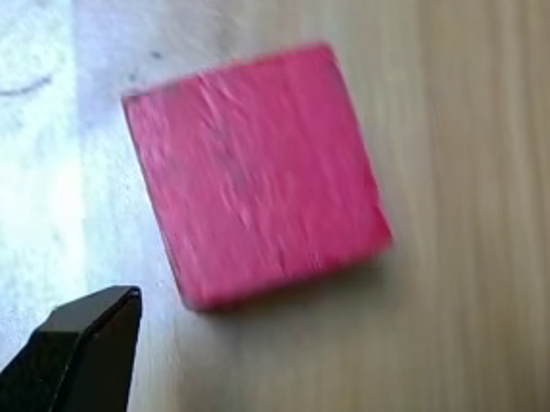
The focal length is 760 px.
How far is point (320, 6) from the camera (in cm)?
17.7
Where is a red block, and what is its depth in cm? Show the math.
Location: (250, 146)
Edge pixels: (226, 68), (291, 283)
Size in pixels = √((291 - 226)² + (283 - 68)²) = 225 px
Physical size ≈ 4.1 cm
Depth = focal length · physical size / size in pixels = 760 · 4.1 / 225 = 13.8 cm
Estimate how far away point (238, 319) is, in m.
0.17
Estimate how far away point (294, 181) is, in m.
0.14
